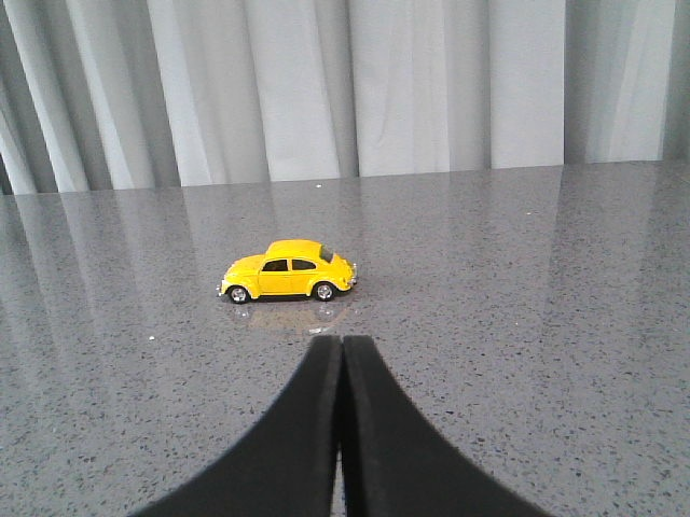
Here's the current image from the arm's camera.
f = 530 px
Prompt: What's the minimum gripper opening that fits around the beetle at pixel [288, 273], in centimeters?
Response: That'd be about 4.5 cm.

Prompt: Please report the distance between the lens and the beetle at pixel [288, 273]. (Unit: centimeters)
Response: Depth: 41.1 cm.

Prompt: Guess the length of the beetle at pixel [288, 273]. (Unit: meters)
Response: around 0.102 m

